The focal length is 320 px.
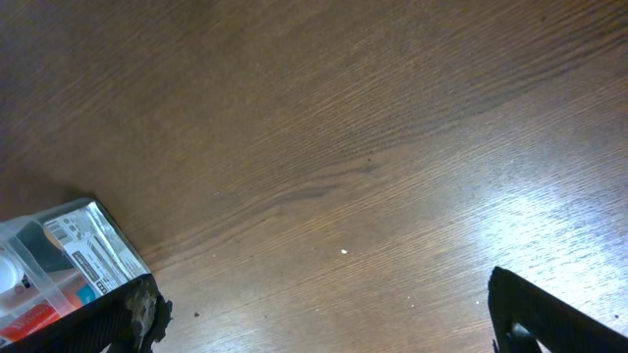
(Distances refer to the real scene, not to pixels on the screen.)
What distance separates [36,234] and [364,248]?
0.277m

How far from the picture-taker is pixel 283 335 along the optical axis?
1.112 ft

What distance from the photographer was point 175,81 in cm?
28.1

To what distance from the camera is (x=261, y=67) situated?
0.877 ft

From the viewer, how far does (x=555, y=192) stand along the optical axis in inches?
10.31

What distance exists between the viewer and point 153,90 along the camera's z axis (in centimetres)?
28.6

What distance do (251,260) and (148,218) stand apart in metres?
0.114

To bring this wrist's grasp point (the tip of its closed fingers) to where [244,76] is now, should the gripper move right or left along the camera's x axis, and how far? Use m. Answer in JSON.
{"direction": "left", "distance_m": 0.056}

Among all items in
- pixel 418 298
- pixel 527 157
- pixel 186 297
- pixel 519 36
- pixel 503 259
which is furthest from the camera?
pixel 186 297

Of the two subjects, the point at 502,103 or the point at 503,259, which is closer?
the point at 502,103

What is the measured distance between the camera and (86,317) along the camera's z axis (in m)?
0.067

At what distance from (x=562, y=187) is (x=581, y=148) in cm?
3.4

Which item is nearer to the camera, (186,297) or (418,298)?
(418,298)

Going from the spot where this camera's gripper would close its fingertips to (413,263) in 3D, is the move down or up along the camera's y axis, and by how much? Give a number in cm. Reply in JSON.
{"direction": "down", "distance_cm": 4.7}

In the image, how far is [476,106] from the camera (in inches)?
9.95

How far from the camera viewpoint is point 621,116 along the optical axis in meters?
0.241

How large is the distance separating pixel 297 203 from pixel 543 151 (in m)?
0.209

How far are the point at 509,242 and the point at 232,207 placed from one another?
0.254 metres

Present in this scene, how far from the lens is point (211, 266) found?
328 millimetres

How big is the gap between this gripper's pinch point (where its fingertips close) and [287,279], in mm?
236

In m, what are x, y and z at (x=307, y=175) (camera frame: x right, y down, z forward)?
(-0.003, 0.000, 0.287)

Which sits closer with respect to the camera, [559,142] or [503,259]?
[559,142]

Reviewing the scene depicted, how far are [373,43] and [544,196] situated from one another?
0.625ft

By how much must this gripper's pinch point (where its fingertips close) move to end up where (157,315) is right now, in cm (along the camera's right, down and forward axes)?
(-4.4, 0.5, -0.5)

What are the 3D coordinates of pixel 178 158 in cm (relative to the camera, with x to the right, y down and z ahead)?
(-12.6, -1.6, 30.0)

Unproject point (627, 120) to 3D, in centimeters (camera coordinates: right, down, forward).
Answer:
(24.1, -4.2, 24.1)

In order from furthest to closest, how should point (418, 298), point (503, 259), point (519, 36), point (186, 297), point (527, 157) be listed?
point (186, 297)
point (418, 298)
point (503, 259)
point (527, 157)
point (519, 36)
